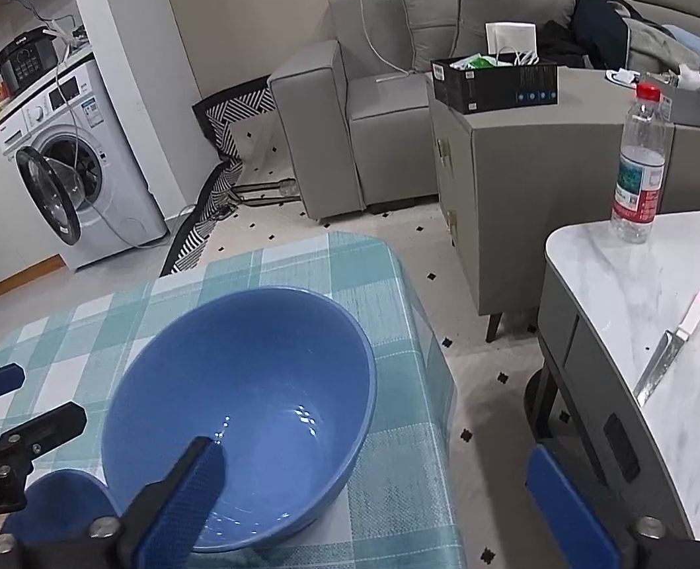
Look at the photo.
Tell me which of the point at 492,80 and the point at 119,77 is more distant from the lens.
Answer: The point at 119,77
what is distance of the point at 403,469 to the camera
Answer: 23.5 cm
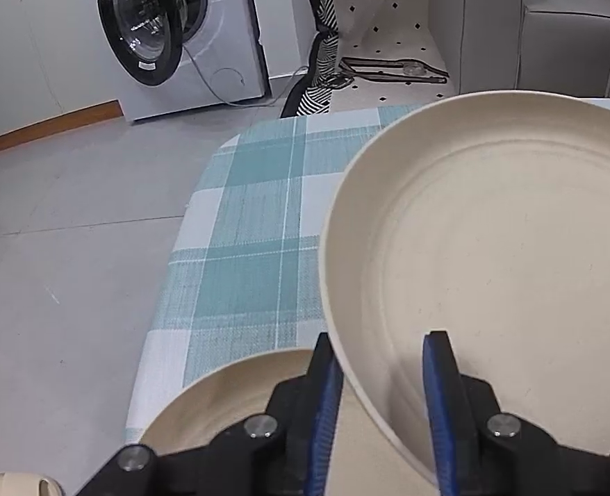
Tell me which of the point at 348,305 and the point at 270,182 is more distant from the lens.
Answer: The point at 270,182
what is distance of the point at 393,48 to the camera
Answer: 168.1 cm
